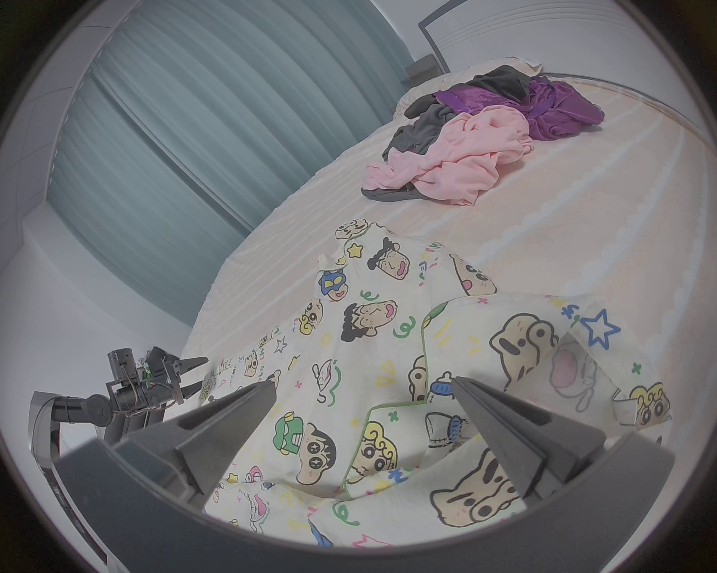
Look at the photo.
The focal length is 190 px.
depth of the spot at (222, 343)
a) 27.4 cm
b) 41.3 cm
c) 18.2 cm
b) 41.3 cm
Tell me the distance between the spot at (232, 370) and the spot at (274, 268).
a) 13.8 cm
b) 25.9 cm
b) 25.9 cm
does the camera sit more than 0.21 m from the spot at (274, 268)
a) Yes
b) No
a) Yes
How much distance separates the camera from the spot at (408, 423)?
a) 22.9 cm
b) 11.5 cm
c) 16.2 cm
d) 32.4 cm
b) 11.5 cm
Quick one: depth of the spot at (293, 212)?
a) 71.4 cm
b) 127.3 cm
a) 71.4 cm
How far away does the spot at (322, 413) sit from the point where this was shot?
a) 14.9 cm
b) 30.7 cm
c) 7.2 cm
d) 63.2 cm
a) 14.9 cm
